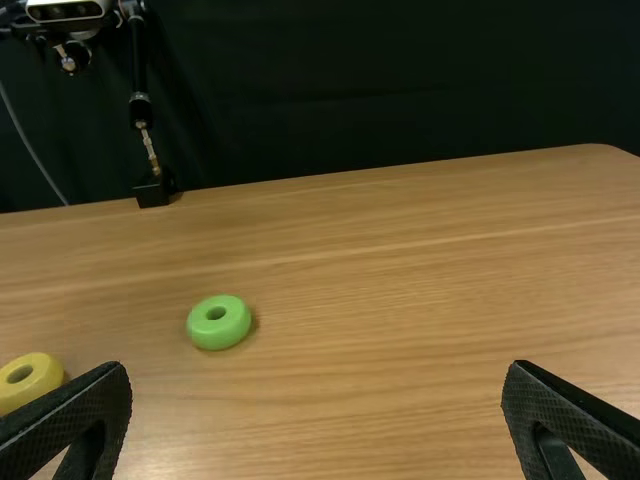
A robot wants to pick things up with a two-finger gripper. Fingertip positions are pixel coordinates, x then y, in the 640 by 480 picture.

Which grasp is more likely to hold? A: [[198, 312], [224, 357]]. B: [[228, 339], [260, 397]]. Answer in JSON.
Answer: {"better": "A", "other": "finger_hits_object"}

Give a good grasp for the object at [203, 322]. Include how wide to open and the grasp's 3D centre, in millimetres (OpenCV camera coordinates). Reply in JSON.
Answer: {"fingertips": [[177, 343], [262, 313]], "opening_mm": 74, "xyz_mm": [-79, 74, 332]}

